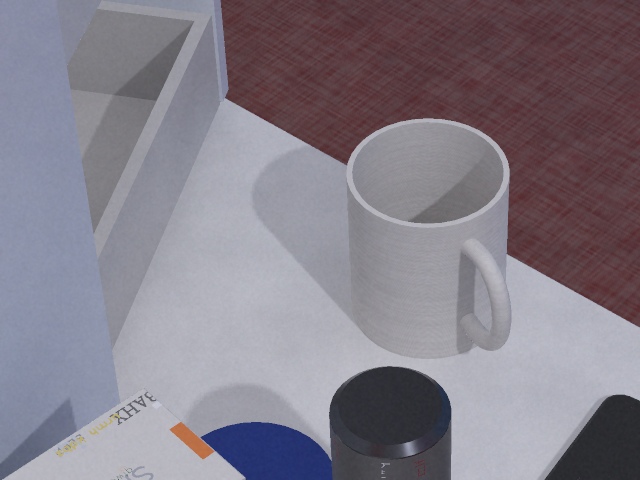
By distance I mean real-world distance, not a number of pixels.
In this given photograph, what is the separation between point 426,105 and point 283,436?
152.9 centimetres

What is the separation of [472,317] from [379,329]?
5.1 centimetres

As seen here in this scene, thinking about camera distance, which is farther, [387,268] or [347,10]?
[347,10]

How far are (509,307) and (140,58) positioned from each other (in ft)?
0.999

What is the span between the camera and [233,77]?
2.591m

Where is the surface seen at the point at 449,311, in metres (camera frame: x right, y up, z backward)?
(0.067, -0.037, -1.055)

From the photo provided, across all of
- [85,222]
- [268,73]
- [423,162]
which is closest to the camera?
[85,222]

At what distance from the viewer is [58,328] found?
3.020ft

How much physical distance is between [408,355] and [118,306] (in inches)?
6.13

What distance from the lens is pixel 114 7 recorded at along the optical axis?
3.870ft

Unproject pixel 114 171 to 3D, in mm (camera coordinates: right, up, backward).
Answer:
(-119, 40, -1174)

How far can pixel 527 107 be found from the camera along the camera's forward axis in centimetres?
252.6

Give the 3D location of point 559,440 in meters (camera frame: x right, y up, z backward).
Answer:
(0.122, -0.102, -1.035)

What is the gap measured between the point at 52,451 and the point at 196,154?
14.64 inches

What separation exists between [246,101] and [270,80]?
0.163 feet

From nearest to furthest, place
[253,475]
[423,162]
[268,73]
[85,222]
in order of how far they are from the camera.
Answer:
1. [85,222]
2. [253,475]
3. [423,162]
4. [268,73]

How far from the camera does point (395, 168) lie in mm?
1088

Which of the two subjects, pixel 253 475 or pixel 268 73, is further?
pixel 268 73

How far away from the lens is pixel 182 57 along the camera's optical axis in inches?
45.03

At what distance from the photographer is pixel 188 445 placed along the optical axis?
2.752 feet

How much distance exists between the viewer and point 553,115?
8.247 feet

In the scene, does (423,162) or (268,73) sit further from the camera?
(268,73)

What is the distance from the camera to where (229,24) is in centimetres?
267.0
